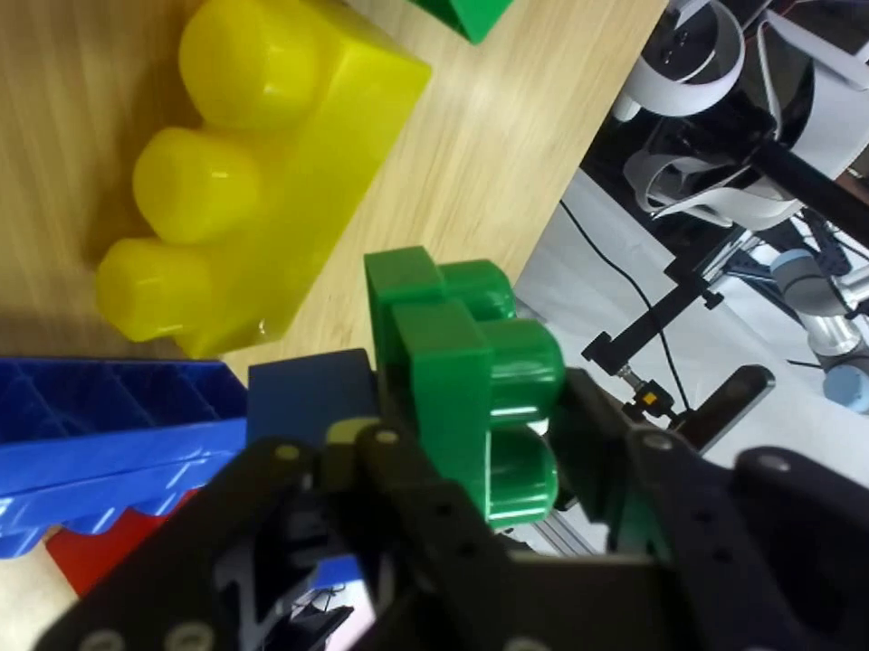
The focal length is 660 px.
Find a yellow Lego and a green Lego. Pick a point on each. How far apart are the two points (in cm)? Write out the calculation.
Yellow Lego: at (304, 84), depth ≈ 13.7 cm
Green Lego: at (469, 363), depth ≈ 14.6 cm
Offset across the image ≈ 6.8 cm
Depth offset = 14.6 - 13.7 = 0.9 cm
Straight-line distance = √(offset across the image² + depth offset²) = √(6.8² + 0.9²) = 6.9 cm
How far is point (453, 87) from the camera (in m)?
0.236
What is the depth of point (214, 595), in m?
0.087
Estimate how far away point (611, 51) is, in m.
0.315
